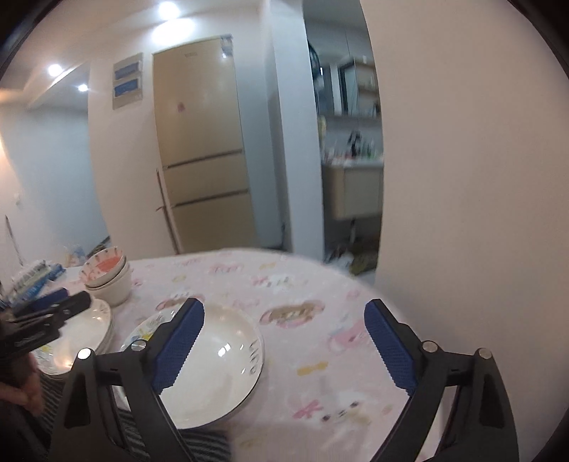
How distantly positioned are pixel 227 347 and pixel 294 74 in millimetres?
1482

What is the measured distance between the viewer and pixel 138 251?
174.0 cm

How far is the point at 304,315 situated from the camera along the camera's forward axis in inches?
12.60

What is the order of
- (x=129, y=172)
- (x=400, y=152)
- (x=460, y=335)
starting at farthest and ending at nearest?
(x=129, y=172)
(x=400, y=152)
(x=460, y=335)

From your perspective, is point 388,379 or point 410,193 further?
point 410,193

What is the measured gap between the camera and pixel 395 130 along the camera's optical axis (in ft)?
1.18

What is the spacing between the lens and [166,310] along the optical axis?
29.7cm

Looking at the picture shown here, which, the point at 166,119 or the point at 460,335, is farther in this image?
the point at 166,119

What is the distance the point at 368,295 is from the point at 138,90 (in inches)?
83.30

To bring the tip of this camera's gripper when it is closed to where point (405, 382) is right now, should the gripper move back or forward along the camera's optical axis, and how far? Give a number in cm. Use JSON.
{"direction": "back", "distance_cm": 6.9}

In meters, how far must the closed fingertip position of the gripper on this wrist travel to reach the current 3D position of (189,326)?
0.06

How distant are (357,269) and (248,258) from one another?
4.361 ft

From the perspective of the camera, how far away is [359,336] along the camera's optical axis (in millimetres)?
268

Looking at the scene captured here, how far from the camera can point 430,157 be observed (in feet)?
0.97

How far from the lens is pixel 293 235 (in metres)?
1.57

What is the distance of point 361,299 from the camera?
340 millimetres

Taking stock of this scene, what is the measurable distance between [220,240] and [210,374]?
1213 mm

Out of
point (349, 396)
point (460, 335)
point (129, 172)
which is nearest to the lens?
point (349, 396)

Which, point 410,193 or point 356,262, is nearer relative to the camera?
point 410,193

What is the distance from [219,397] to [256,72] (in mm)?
1994

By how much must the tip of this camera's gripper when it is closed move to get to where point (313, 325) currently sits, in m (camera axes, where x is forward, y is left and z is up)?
(0.171, -0.041, -0.088)

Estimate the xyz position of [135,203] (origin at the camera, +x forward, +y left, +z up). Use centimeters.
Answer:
(157.8, 130.9, 31.8)

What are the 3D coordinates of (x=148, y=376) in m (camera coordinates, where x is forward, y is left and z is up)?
(0.054, 0.047, -0.048)

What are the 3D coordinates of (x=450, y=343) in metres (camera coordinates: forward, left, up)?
(0.288, -0.314, -0.195)

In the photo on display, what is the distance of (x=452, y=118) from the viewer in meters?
0.22

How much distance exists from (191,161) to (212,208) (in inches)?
12.62

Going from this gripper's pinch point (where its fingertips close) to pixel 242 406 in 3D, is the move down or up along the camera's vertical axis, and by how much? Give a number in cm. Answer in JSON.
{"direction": "down", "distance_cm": 14.6}
